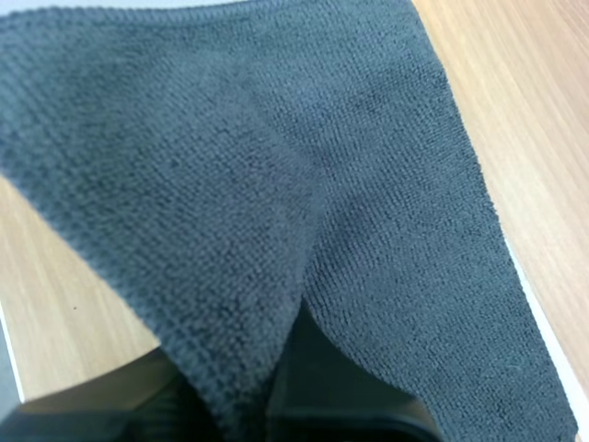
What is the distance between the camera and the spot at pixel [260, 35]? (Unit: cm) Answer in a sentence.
The distance from the camera to the spot at pixel [260, 35] is 16.5 centimeters.
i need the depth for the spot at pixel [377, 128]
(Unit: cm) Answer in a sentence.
The z-distance from the camera to the spot at pixel [377, 128] is 17.4 centimeters.
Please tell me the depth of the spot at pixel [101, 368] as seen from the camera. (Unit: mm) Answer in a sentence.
The estimated depth of the spot at pixel [101, 368] from the camera is 147 millimeters.
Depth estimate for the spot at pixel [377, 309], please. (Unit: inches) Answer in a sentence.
The distance from the camera to the spot at pixel [377, 309] is 6.0 inches.
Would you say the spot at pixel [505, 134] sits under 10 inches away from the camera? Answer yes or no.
yes
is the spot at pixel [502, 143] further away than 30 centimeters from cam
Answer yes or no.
no
